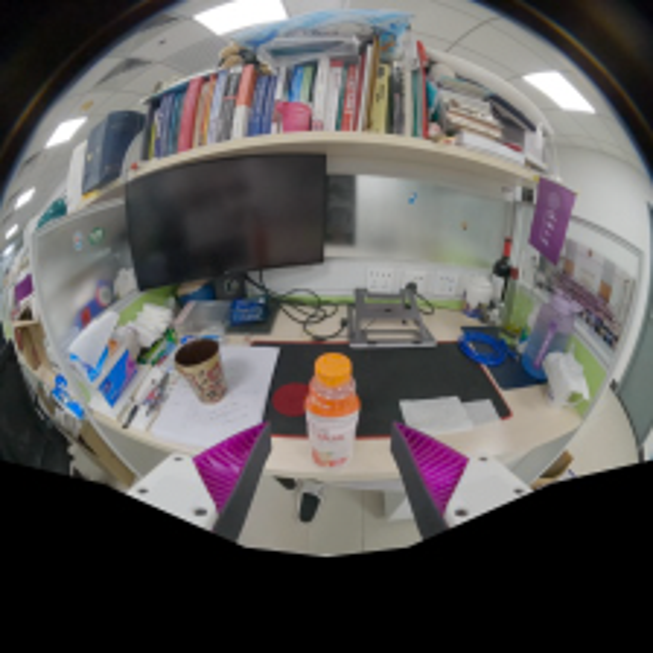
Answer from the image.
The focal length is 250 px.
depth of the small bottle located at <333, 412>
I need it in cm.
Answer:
27.4
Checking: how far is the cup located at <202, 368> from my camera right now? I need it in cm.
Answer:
39.0
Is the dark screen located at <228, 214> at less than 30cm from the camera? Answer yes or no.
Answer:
No.
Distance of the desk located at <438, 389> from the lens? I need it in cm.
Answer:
49.4
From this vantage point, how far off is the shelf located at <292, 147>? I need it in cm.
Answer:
46.7
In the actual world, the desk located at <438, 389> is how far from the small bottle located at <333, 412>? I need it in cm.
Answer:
32.0
